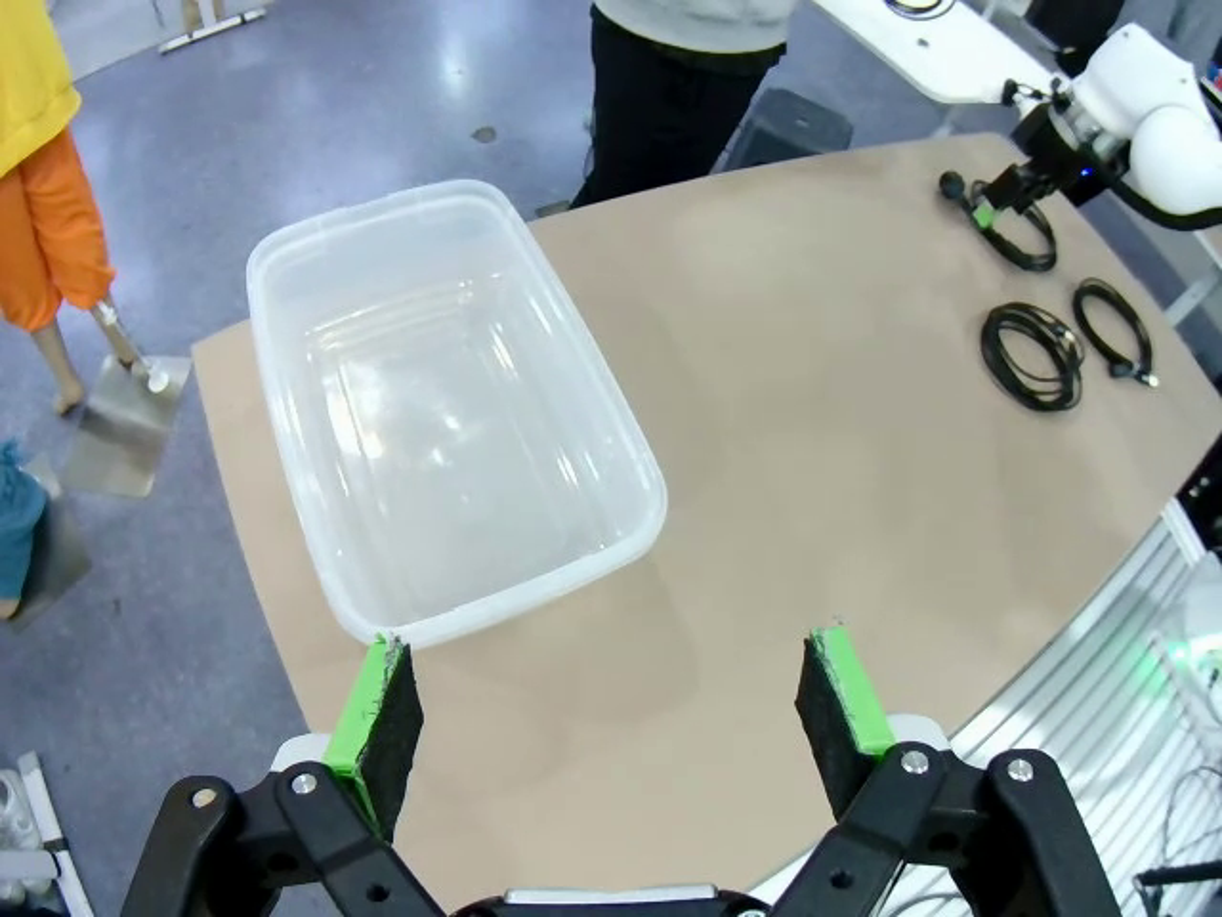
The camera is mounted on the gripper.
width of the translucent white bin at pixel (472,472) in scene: 212 mm
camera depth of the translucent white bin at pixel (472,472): 516 mm
